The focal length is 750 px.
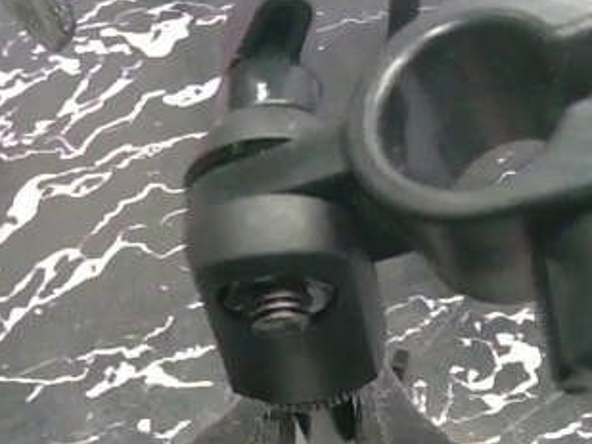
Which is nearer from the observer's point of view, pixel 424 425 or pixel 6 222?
pixel 424 425

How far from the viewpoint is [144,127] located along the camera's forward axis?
1.546 ft

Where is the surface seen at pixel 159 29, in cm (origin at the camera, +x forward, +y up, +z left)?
(50.8, 12.6, 8.9)

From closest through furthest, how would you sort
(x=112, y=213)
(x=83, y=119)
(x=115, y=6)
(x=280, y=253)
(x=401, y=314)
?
1. (x=280, y=253)
2. (x=401, y=314)
3. (x=112, y=213)
4. (x=83, y=119)
5. (x=115, y=6)

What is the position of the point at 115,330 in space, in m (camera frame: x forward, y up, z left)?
(0.407, -0.059, 0.097)

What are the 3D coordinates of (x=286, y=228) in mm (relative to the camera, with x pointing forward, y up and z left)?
(96, -1, 1)

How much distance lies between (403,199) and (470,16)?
0.083ft

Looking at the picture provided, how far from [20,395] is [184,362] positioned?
0.289 ft

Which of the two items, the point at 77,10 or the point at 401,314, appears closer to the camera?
the point at 401,314

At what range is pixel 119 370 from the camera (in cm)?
39.6

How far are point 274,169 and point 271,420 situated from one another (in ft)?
0.125

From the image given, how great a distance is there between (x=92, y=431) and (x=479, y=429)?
0.195 metres

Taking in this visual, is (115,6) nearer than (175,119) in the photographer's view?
No

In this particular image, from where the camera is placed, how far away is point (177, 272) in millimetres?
420

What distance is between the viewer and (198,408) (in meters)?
0.382

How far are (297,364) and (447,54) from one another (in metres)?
0.047

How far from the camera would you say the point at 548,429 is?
1.173 ft

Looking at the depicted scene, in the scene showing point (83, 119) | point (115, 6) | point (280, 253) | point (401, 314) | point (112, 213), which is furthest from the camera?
point (115, 6)

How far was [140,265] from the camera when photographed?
425 millimetres

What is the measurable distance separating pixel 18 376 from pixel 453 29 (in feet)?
1.198

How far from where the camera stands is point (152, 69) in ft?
1.616

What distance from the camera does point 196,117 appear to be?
0.471 m

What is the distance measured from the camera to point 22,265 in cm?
43.3
